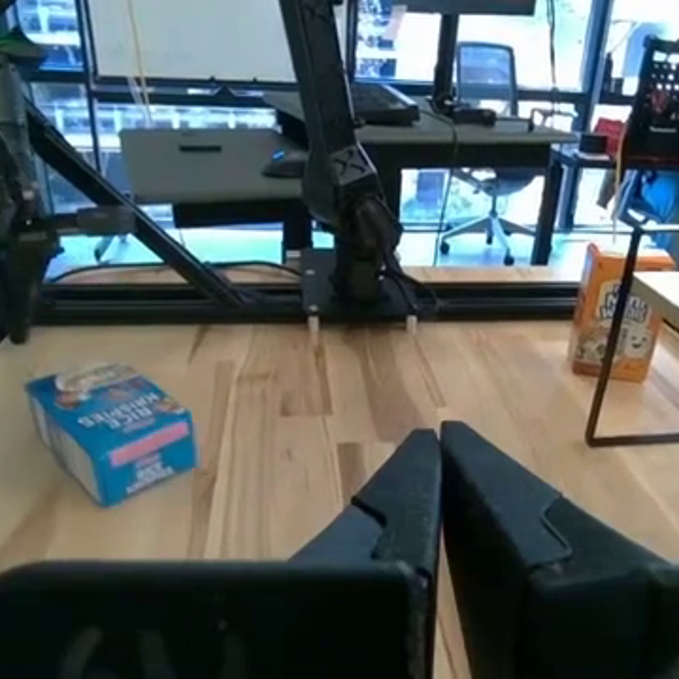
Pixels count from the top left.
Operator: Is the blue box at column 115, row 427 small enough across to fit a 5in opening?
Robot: Yes.
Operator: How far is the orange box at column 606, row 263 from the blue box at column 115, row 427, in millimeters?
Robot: Close to 431mm.
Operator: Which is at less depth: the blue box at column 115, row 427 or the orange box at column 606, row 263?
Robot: Looks like the blue box.
